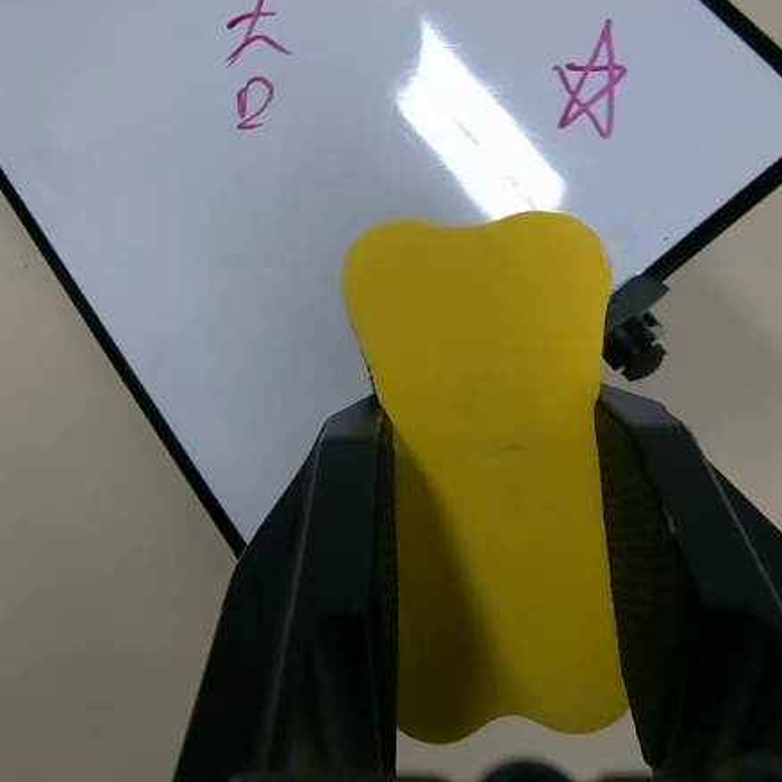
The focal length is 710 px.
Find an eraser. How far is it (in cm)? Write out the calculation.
Pixel: (491, 463)
Edge pixels: (473, 226), (506, 714)
Size in pixels = √((506 − 473)² + (714 − 226)²) = 489 px
Physical size ≈ 6.2 cm
Depth = focal length × physical size / size in pixels = 710 × 6.2 / 489 = 9.0 cm
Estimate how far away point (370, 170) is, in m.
0.202
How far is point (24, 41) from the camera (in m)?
0.233
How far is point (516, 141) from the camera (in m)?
0.193
